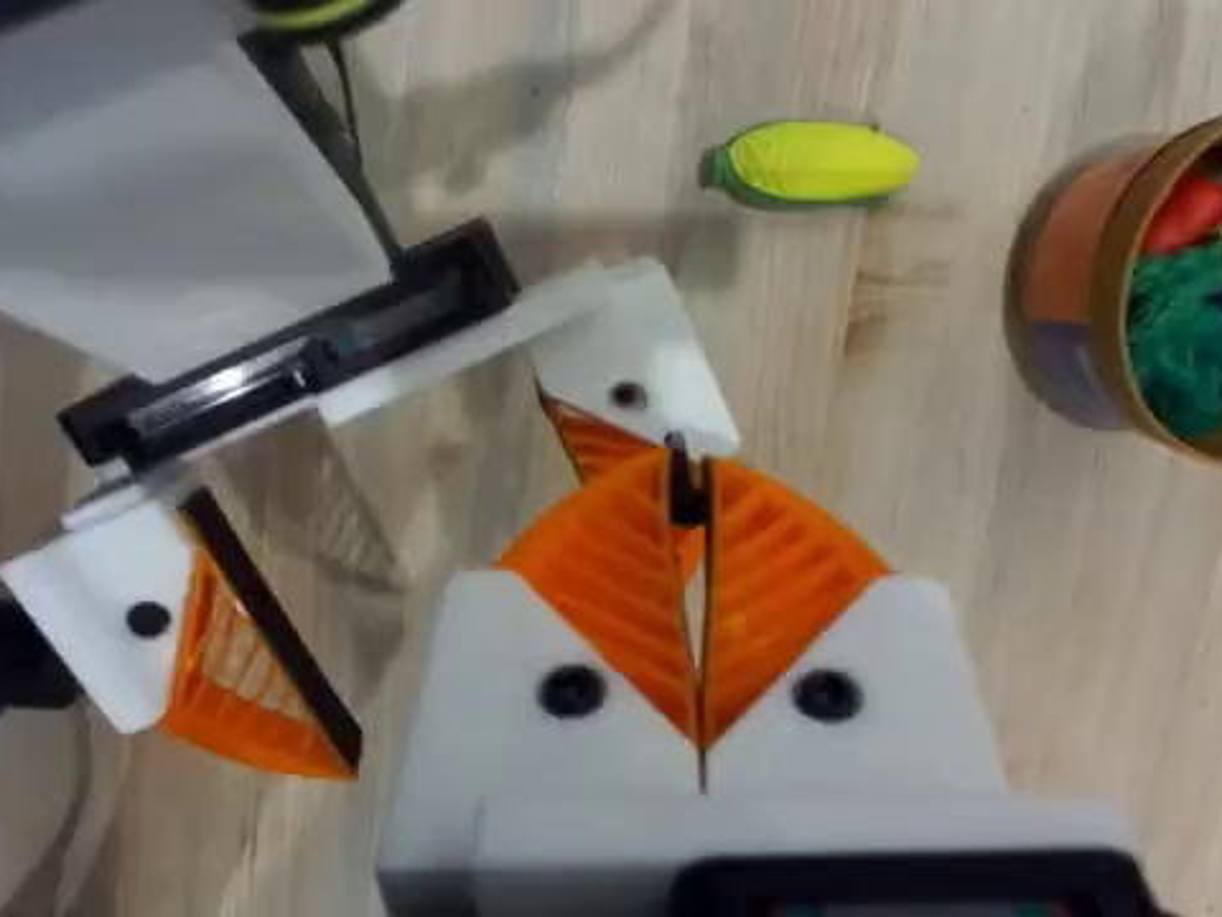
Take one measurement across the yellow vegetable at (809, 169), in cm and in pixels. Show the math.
Physical span: about 3.4 cm
Edge pixels: (809, 120), (809, 207)
Span in pixels = 207 - 120 = 87 px
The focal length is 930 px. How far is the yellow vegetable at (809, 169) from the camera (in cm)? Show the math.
Distance = focal length * physical span / span in pixels = 930 * 3.4 / 87 = 36.3 cm
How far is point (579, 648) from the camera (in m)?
0.15
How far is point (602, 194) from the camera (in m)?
0.40
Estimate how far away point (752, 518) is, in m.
0.18
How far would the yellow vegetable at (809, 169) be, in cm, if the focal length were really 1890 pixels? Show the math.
Distance = focal length * physical span / span in pixels = 1890 * 3.4 / 87 = 73.9 cm
